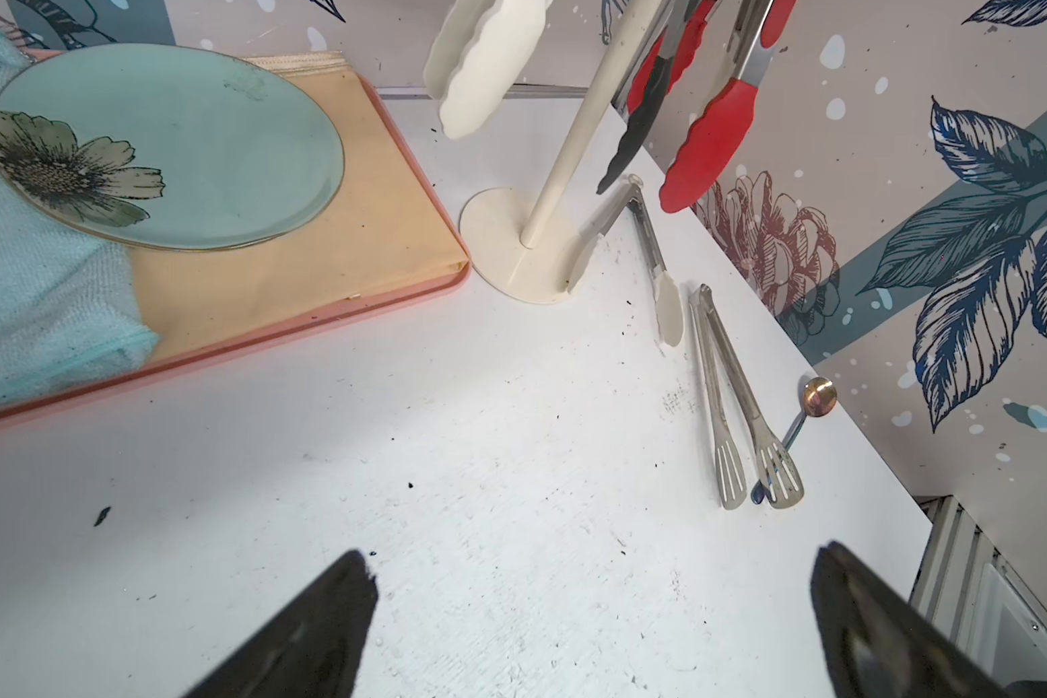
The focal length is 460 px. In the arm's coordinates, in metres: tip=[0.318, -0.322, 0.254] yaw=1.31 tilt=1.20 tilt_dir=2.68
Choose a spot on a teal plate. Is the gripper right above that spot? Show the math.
Teal plate: at (209, 141)
Where the gripper would land: (395, 656)
Gap right in the image ≈ -0.222 m
Gap up in the image ≈ 0.302 m
Image right, in the arm's axes = (cos(yaw), sin(yaw)) = (cos(1.31), sin(1.31)) = (0.258, 0.966)
Image up, in the arm's axes = (-sin(yaw), cos(yaw)) = (-0.966, 0.258)
Move = gap right * image right + gap up * image up = -0.222 * (0.258, 0.966) + 0.302 * (-0.966, 0.258) = (-0.349, -0.137) m
Target = tip + move = (0.318, -0.322) + (-0.349, -0.137) = (-0.031, -0.459) m
Distance to move = sqrt((-0.349)^2 + (-0.137)^2) = 0.375 m
Lined up (within 0.02 m)? 0.375 >= 0.02, so no
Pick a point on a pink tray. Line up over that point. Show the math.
Pink tray: at (293, 329)
Where the gripper would land: (395, 656)
Gap right in the image ≈ -0.115 m
Gap up in the image ≈ 0.172 m
Image right, in the arm's axes = (cos(yaw), sin(yaw)) = (cos(1.31), sin(1.31)) = (0.258, 0.966)
Image up, in the arm's axes = (-sin(yaw), cos(yaw)) = (-0.966, 0.258)
Move = gap right * image right + gap up * image up = -0.115 * (0.258, 0.966) + 0.172 * (-0.966, 0.258) = (-0.196, -0.067) m
Target = tip + move = (0.318, -0.322) + (-0.196, -0.067) = (0.122, -0.389) m
Distance to move = sqrt((-0.196)^2 + (-0.067)^2) = 0.207 m
Lined up before the move (within 0.02 m)? 0.207 >= 0.02, so no
